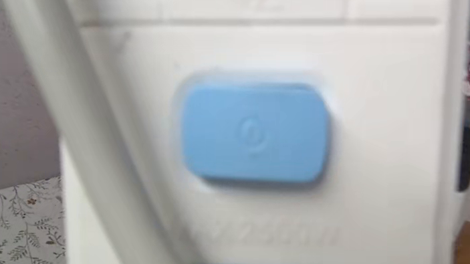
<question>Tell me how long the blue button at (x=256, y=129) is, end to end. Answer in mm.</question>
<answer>19 millimeters</answer>
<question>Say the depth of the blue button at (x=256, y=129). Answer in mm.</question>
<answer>59 millimeters</answer>
